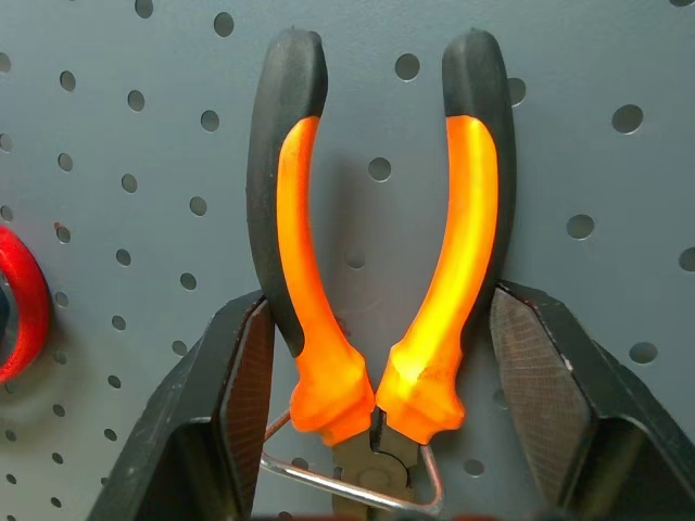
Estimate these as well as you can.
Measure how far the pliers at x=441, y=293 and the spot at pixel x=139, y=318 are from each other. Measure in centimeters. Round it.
10cm
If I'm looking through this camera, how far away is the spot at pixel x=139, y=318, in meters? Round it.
0.14m
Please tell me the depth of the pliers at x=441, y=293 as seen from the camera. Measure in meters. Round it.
0.09m
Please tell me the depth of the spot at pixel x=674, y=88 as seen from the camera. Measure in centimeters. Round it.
9cm
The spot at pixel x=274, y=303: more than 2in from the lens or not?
yes
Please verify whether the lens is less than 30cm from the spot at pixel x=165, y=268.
yes
